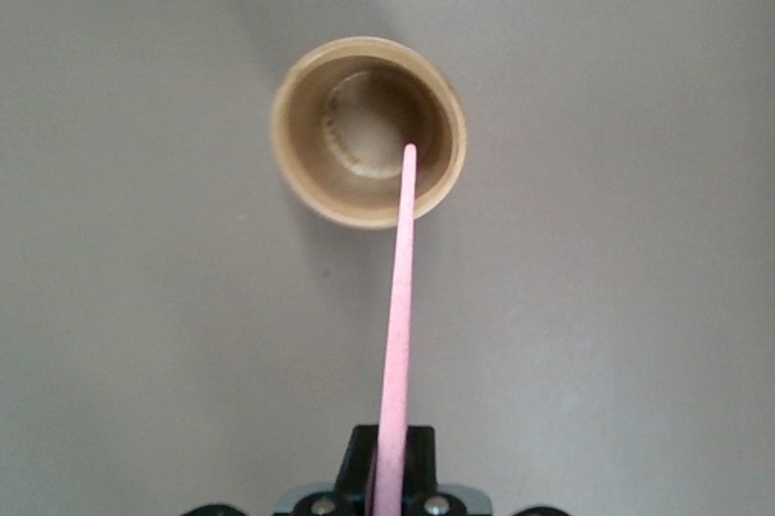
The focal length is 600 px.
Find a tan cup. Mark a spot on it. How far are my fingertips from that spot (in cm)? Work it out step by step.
Where the fingertips would meet: pixel (397, 464), depth ≈ 16.4 cm
Tan cup: pixel (362, 97), depth ≈ 36.4 cm
Ahead = object depth - fingertip depth = 36.4 - 16.4 = 20.0 cm
Right of the fingertips ≈ -3.4 cm
Down from the fingertips ≈ -15.1 cm
Total distance = √(ahead² + right² + down²) = √(20.0² + (-3.4)² + (-15.1)²) = 25.3 cm
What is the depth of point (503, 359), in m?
0.43
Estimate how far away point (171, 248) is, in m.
0.40
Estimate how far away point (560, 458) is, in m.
0.46
